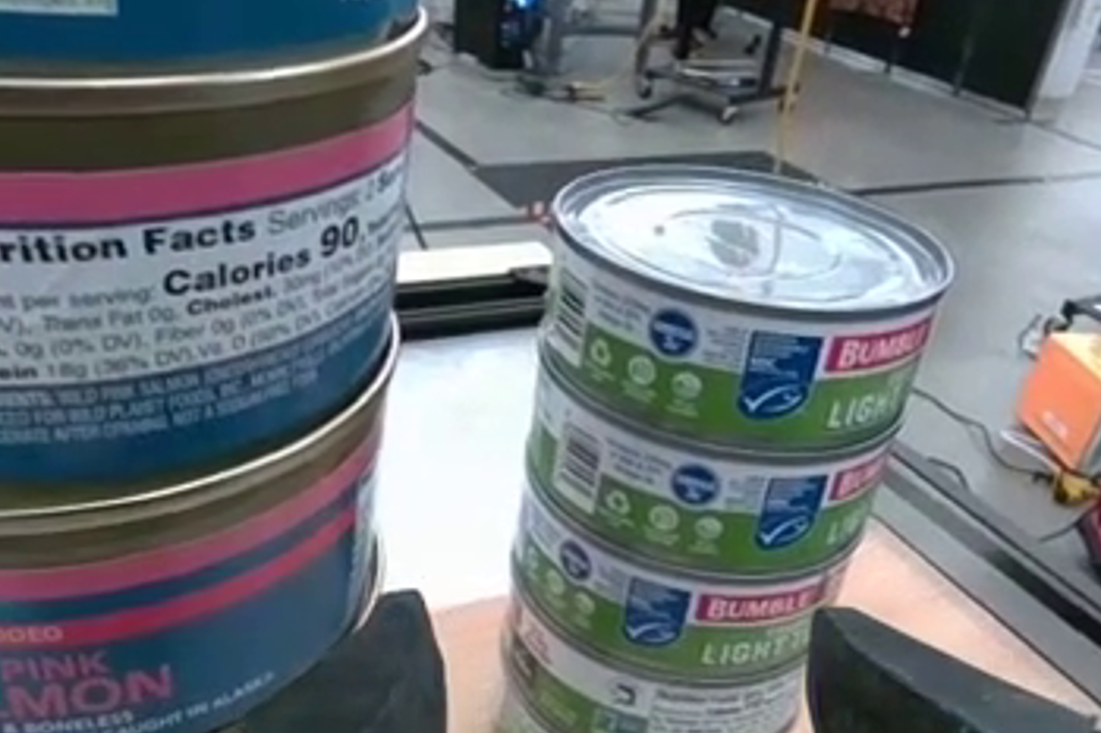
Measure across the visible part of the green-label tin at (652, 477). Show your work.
True span ≈ 7.6 cm
Edges: (529, 454), (866, 517)
Span in pixels = √((866 - 529)² + (517 - 454)²) = 343 px
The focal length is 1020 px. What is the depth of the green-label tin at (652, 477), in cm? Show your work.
Depth = focal length · true span / span in pixels = 1020 · 7.6 / 343 = 22.6 cm
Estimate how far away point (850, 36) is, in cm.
631.5
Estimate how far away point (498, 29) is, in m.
5.244
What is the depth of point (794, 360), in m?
0.192
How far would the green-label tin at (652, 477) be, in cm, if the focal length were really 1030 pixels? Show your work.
Depth = focal length · true span / span in pixels = 1030 · 7.6 / 343 = 22.8 cm
